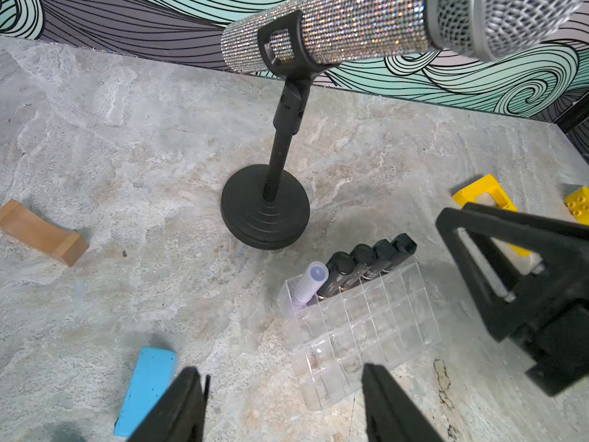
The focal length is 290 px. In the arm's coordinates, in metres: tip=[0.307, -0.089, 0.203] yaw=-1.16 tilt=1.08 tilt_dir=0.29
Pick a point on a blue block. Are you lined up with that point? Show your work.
Blue block: at (155, 367)
Spot straight below the gripper: (235, 409)
Offset right in the picture ≈ -0.069 m
Offset up in the picture ≈ 0.025 m
Picture right, in the arm's axes = (cos(yaw), sin(yaw)) = (cos(-1.16), sin(-1.16)) = (0.399, -0.917)
Picture up, in the arm's axes = (-sin(yaw), cos(yaw)) = (0.917, 0.399)
Move = offset right · picture right + offset up · picture up = -0.069 · (0.399, -0.917) + 0.025 · (0.917, 0.399) = (-0.005, 0.073) m
New position = tip + move = (0.307, -0.089) + (-0.005, 0.073) = (0.302, -0.016) m
Distance to move = √((-0.005)² + 0.073²) = 0.073 m
Lined up (within 0.02 m)? 0.073 ≥ 0.02, so no
